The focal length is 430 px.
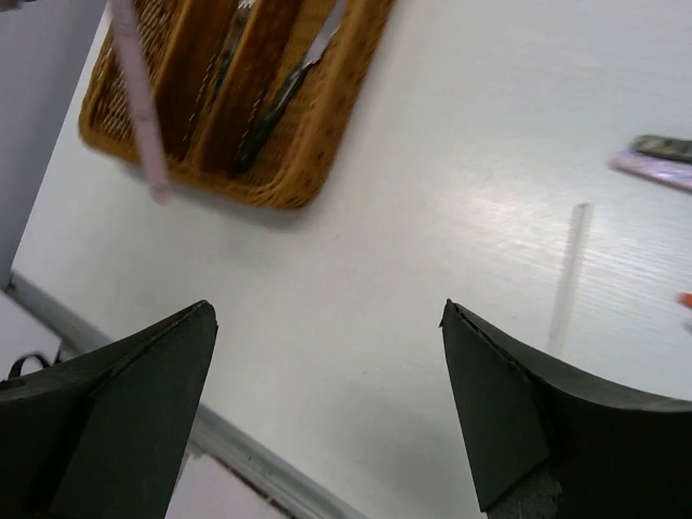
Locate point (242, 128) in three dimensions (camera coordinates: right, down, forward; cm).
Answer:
(-10.1, -13.4, 41.2)

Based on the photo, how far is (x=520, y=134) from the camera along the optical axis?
331mm

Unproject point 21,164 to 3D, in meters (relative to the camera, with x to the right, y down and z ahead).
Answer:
(-0.446, -0.139, 0.573)

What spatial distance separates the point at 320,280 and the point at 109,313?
277 mm

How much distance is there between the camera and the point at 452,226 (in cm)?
34.4

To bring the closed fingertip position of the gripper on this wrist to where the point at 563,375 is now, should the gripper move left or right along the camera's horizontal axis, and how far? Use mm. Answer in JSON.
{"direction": "right", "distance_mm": 50}

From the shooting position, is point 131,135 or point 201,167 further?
point 131,135

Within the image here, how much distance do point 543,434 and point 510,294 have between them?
0.855ft

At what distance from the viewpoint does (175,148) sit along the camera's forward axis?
0.450 meters

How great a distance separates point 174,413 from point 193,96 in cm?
41.5

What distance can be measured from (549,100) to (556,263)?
0.419 ft

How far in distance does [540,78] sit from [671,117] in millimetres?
95

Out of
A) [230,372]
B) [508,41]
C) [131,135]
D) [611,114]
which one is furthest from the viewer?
[131,135]

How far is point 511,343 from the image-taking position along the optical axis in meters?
0.105

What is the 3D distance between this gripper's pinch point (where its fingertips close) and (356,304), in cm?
22.1

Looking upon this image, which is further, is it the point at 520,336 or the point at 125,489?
the point at 520,336

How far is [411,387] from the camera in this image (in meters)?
0.341

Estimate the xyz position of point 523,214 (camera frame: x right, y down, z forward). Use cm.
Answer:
(13.6, -3.9, 32.3)

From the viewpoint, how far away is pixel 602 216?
0.301 m

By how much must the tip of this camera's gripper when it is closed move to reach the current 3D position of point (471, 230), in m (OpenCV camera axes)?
(0.106, -0.045, 0.188)

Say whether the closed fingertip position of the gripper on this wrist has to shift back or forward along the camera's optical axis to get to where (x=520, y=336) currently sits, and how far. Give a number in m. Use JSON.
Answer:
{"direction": "forward", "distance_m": 0.164}

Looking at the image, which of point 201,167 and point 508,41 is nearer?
point 508,41

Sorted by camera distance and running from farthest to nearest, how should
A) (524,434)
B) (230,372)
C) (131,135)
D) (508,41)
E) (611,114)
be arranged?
1. (131,135)
2. (230,372)
3. (508,41)
4. (611,114)
5. (524,434)

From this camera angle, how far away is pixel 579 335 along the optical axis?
0.979 ft

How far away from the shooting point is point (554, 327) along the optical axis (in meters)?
0.305

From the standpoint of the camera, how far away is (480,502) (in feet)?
0.361

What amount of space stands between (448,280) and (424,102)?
0.514 ft
